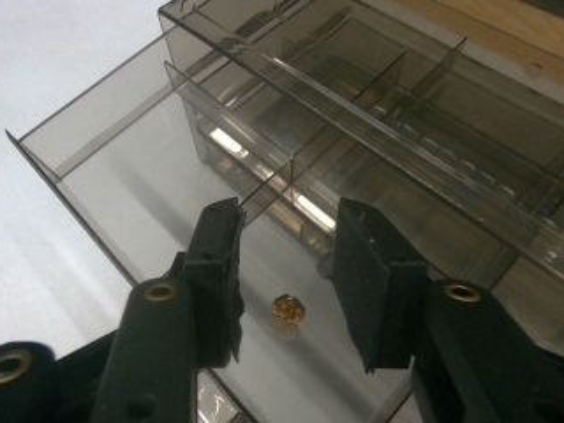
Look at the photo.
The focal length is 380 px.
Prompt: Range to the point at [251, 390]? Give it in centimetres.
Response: 18.0 centimetres, roughly.

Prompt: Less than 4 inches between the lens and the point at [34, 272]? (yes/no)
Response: no

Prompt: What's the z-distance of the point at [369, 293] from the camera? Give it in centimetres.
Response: Approximately 8.1 centimetres.

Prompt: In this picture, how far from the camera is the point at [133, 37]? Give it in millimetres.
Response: About 297 millimetres.

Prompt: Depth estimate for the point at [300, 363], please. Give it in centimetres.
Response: Its depth is about 18.6 centimetres.

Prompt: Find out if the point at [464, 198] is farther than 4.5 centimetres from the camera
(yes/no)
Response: yes

